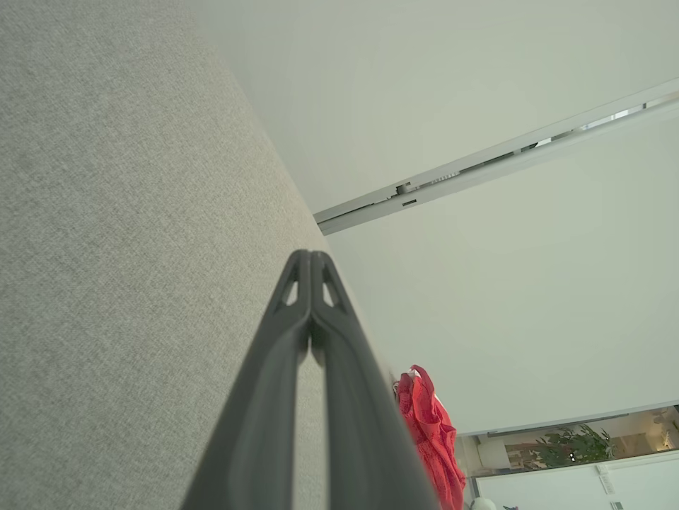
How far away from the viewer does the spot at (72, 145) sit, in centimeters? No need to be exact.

roughly 17cm

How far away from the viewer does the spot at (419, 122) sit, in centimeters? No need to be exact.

roughly 78cm

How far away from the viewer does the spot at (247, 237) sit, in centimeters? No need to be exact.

roughly 30cm

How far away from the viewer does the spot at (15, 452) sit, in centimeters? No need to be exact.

roughly 12cm

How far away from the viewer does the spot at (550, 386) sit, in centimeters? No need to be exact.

roughly 127cm

